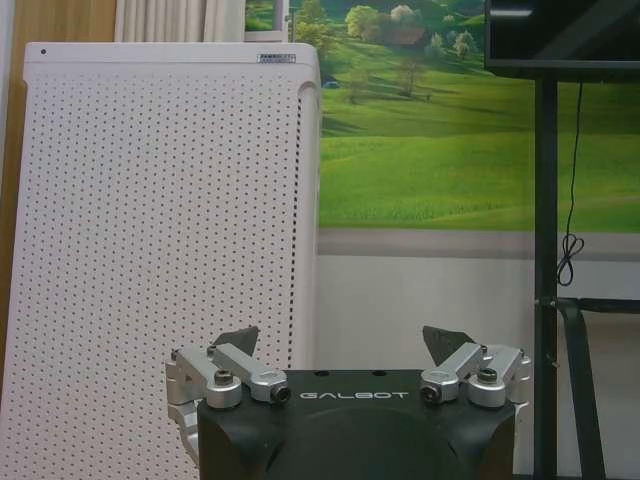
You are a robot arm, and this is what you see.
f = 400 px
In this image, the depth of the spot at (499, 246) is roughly 1.17 m.
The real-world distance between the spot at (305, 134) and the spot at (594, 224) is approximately 0.96 m.
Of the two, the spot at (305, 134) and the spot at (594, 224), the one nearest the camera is the spot at (305, 134).
